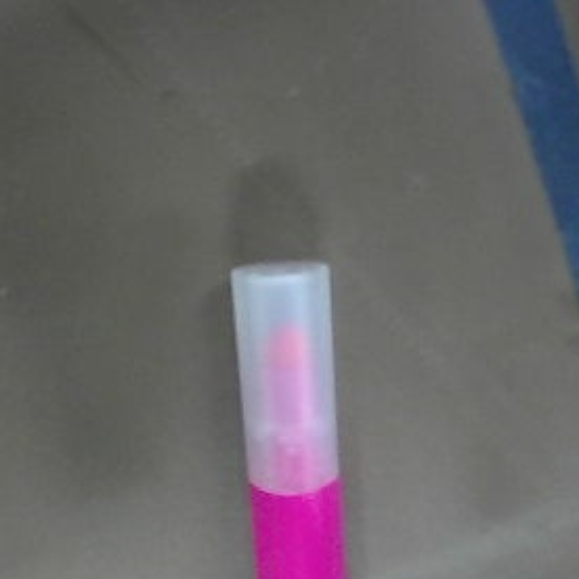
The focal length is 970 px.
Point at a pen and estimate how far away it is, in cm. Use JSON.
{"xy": [282, 301], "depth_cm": 15.8}
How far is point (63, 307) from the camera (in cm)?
16.8
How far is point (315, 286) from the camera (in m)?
0.16
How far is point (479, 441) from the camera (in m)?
0.17
